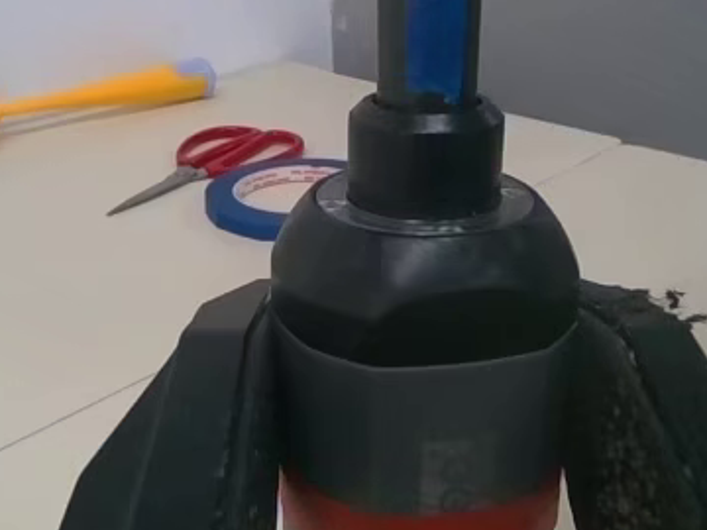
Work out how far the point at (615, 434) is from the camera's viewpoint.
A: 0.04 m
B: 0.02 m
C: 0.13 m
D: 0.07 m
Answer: D
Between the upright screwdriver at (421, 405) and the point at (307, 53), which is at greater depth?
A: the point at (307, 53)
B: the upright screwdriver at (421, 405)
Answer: A
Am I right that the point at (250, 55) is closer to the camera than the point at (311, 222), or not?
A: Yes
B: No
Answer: B
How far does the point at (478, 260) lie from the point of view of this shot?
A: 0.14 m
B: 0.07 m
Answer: B
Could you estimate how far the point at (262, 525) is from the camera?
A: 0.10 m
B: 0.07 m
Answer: B
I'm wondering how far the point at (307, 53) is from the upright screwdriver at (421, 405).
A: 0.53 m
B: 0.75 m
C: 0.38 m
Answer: B
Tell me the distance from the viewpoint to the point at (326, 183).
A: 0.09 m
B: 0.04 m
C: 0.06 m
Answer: A
